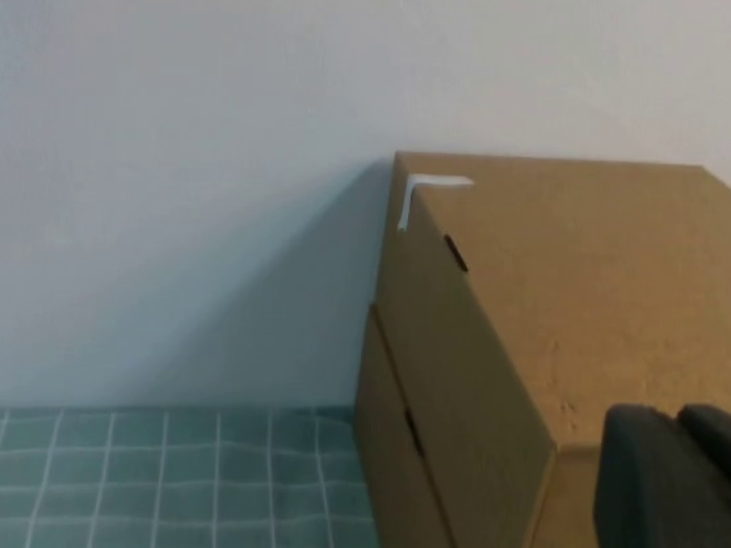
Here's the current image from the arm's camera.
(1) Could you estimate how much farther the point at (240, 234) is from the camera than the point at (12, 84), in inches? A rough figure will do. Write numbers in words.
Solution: three inches
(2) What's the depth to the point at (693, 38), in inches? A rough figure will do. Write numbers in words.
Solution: twenty-two inches
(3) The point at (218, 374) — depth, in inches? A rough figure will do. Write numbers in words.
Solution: twenty-five inches
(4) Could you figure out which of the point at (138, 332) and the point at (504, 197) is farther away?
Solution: the point at (138, 332)
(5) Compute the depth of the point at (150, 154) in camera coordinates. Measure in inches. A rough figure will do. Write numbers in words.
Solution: twenty-one inches
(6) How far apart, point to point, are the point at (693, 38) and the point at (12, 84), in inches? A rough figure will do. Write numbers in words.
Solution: eighteen inches
